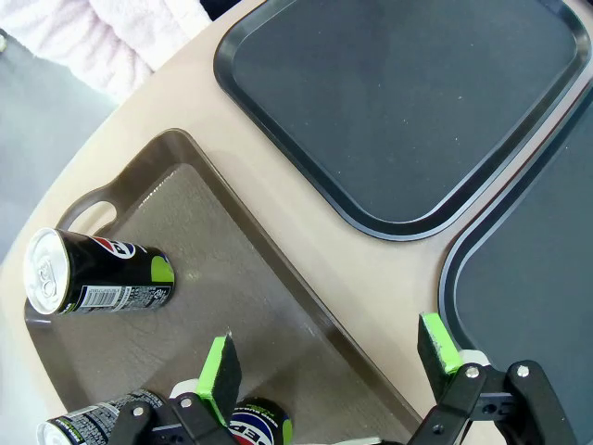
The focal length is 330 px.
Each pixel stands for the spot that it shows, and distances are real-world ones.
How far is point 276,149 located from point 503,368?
24.9 centimetres

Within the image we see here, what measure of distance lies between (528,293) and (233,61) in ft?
1.049

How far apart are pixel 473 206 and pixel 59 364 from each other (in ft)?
1.384

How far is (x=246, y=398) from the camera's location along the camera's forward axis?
24.2 centimetres

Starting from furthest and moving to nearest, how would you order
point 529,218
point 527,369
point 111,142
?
point 111,142
point 529,218
point 527,369

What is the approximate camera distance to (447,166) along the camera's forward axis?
9.21 inches

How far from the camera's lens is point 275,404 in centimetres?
23.7

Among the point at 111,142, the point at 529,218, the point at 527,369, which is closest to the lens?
the point at 527,369

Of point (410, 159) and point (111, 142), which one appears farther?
point (111, 142)

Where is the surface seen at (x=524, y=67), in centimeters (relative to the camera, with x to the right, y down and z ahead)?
(20.1, -15.6, 22.7)

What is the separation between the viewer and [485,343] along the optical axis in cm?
21.6

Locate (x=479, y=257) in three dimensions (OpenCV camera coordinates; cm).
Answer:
(13.0, 1.3, 22.4)

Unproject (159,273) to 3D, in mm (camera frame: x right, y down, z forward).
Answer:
(-109, 26, 237)

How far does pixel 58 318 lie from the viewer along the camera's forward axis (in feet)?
0.944

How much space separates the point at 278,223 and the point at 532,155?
0.706ft

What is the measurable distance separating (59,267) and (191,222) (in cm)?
12.5

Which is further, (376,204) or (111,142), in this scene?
(111,142)

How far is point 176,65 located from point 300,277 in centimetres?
24.4

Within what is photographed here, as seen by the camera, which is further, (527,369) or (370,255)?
(370,255)

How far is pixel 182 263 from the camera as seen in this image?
0.263 meters

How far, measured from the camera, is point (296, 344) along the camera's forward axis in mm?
240

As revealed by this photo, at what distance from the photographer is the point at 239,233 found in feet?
0.843

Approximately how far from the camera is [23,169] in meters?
0.755
